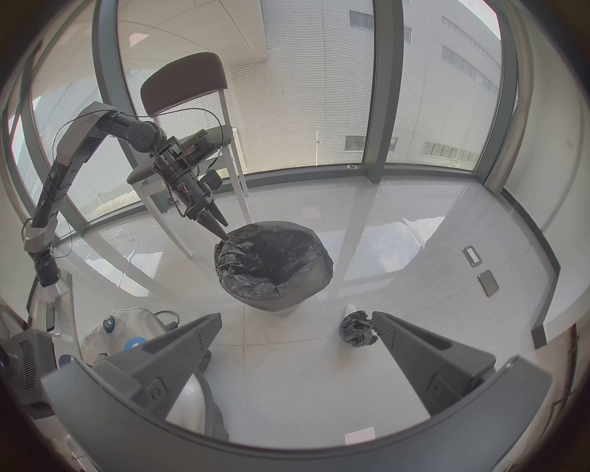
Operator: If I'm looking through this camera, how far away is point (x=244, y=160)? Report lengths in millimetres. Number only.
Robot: 945
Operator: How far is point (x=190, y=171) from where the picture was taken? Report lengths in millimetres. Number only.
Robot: 269
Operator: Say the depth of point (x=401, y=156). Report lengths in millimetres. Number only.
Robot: 973
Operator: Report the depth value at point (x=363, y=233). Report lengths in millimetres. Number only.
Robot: 694
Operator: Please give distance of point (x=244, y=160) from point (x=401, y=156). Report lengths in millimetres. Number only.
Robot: 1129
